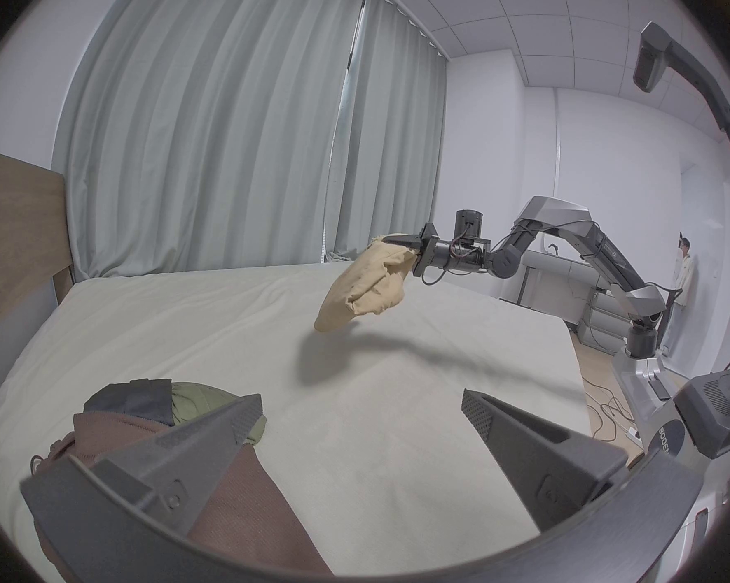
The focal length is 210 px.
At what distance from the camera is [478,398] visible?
88mm

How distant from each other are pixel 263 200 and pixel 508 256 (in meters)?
1.17

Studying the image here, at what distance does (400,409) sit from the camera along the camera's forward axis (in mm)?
335

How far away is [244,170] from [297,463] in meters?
1.22

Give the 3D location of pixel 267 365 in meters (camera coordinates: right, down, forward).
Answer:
(-0.191, 0.147, 0.383)

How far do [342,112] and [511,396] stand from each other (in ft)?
5.55

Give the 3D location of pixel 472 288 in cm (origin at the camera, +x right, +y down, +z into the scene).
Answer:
(110.8, -2.9, 207.2)

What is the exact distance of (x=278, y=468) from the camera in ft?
0.67

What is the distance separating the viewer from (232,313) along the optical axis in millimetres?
551

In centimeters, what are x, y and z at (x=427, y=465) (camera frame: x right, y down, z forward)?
(8.6, 23.8, 23.8)

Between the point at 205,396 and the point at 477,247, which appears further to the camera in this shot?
the point at 477,247

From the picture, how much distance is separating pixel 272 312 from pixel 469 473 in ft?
1.96

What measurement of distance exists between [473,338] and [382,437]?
1.536 ft

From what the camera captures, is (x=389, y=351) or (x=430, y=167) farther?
(x=430, y=167)

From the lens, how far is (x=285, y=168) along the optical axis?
41.92 inches

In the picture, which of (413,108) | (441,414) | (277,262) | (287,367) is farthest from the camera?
(413,108)

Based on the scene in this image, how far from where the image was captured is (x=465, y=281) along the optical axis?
2096 millimetres

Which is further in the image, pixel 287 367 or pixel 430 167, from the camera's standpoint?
pixel 430 167

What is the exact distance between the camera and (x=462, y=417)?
12.80 inches

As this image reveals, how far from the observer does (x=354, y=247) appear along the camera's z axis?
1.65 metres

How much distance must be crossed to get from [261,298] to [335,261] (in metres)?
0.91

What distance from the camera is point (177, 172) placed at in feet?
2.24

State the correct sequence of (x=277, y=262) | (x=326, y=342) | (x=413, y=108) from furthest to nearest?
(x=413, y=108), (x=277, y=262), (x=326, y=342)
